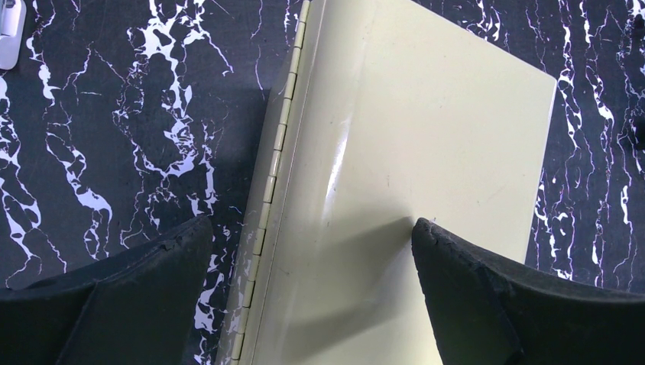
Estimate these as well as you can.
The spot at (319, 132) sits 13.6 cm from the camera.
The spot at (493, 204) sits 17.2 cm from the camera.
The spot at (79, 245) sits 28.2 cm from the camera.
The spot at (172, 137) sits 30.1 cm from the camera.
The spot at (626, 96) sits 44.7 cm from the camera.
